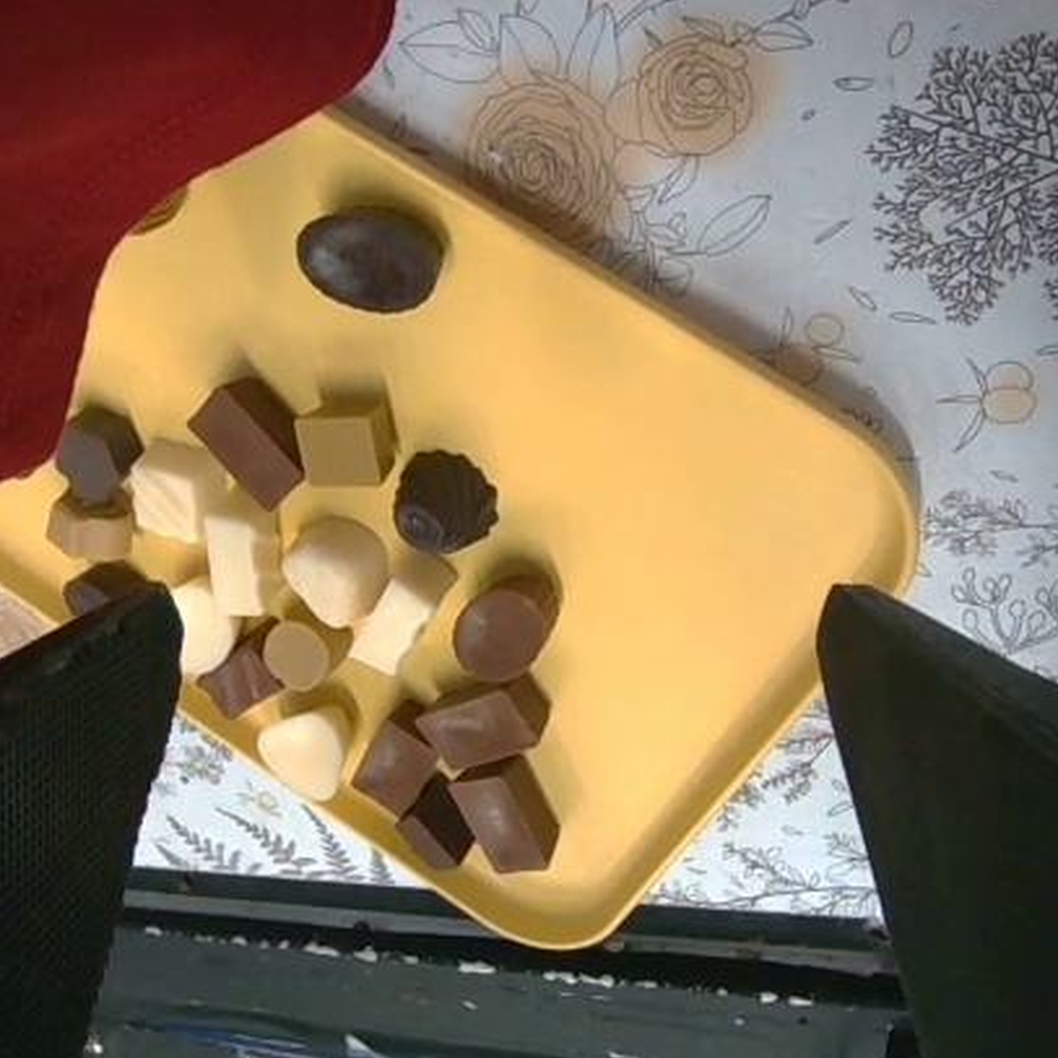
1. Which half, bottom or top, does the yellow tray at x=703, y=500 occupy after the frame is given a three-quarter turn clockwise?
top
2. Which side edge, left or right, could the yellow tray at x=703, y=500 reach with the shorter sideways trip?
right
